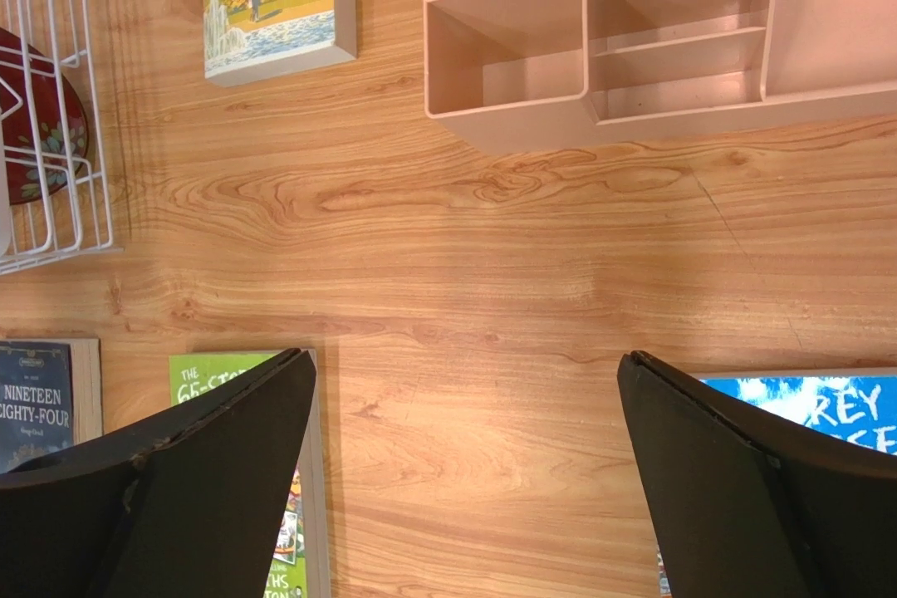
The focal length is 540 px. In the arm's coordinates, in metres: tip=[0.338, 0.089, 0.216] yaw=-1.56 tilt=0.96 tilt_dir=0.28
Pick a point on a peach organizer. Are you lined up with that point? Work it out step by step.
Peach organizer: pixel (561, 73)
Spot straight below the gripper: (578, 332)
Gap right in the picture ≈ -0.007 m
Gap up in the picture ≈ 0.164 m
Picture right, in the arm's axes = (cos(yaw), sin(yaw)) = (cos(-1.56), sin(-1.56)) = (0.011, -1.000)
Picture up, in the arm's axes = (-sin(yaw), cos(yaw)) = (1.000, 0.011)
Move = gap right × picture right + gap up × picture up = -0.007 × (0.011, -1.000) + 0.164 × (1.000, 0.011) = (0.164, 0.009) m
New position = tip + move = (0.338, 0.089) + (0.164, 0.009) = (0.502, 0.098) m
Length of the move = √(0.164² + 0.009²) = 0.164 m
Lined up (within 0.02 m)? 0.164 ≥ 0.02, so no
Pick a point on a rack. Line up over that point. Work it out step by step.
Rack: pixel (7, 237)
Spot straight below the gripper: (578, 332)
Gap right in the picture ≈ -0.385 m
Gap up in the picture ≈ 0.068 m
Picture right, in the arm's axes = (cos(yaw), sin(yaw)) = (cos(-1.56), sin(-1.56)) = (0.011, -1.000)
Picture up, in the arm's axes = (-sin(yaw), cos(yaw)) = (1.000, 0.011)
Move = gap right × picture right + gap up × picture up = -0.385 × (0.011, -1.000) + 0.068 × (1.000, 0.011) = (0.064, 0.386) m
New position = tip + move = (0.338, 0.089) + (0.064, 0.386) = (0.402, 0.475) m
Length of the move = √(0.064² + 0.386²) = 0.391 m
Lined up already (within 0.02 m)? 0.391 ≥ 0.02, so no
